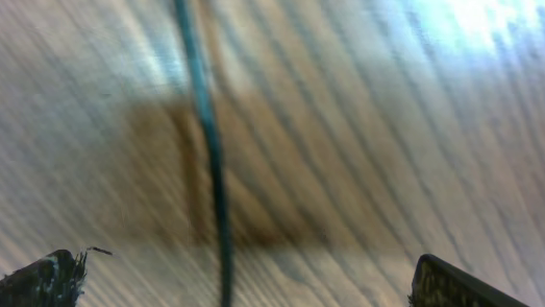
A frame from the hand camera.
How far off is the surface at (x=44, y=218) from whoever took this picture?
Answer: approximately 13 cm
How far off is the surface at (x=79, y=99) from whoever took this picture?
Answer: approximately 11 cm
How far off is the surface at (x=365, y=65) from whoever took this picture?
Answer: approximately 11 cm
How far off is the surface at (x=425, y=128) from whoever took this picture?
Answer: approximately 12 cm
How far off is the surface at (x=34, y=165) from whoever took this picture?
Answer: approximately 12 cm
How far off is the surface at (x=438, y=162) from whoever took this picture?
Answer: approximately 13 cm
